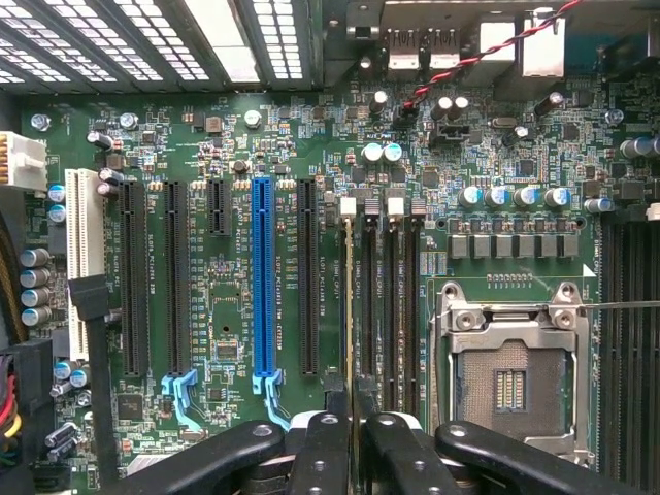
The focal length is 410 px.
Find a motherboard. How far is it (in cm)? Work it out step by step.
Pixel: (287, 242)
Edges: (25, 296), (600, 268)
Span in pixels = √((600 − 25)² + (296 − 268)²) = 576 px
Real span ≈ 27.0 cm
Depth = focal length × real span ÷ span in pixels = 410 × 27.0 ÷ 576 = 19.2 cm
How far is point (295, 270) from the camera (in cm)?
19.3
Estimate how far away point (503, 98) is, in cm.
18.7
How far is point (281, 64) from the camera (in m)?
0.163
